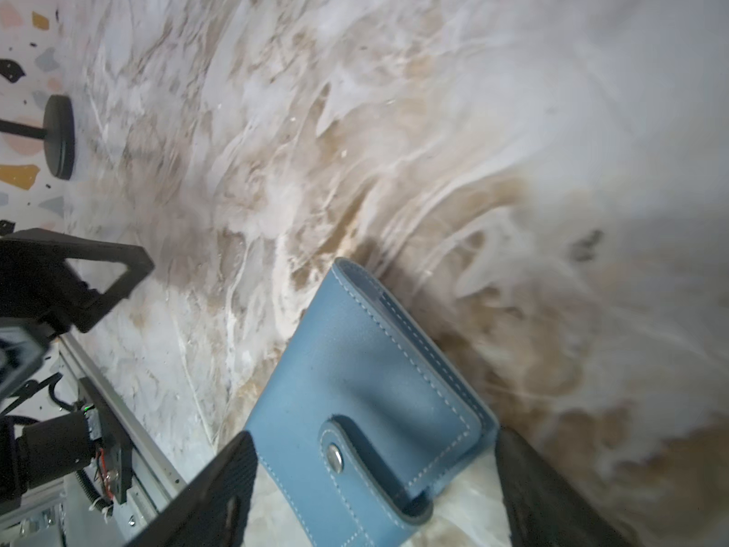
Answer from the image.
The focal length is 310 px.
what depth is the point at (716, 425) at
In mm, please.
It's 65 mm away.
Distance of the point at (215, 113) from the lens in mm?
It's roughly 200 mm from the lens.
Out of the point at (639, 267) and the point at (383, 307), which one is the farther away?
Farther: the point at (383, 307)
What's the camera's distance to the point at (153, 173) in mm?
271 mm from the camera.
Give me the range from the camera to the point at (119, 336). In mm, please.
354 mm, roughly.
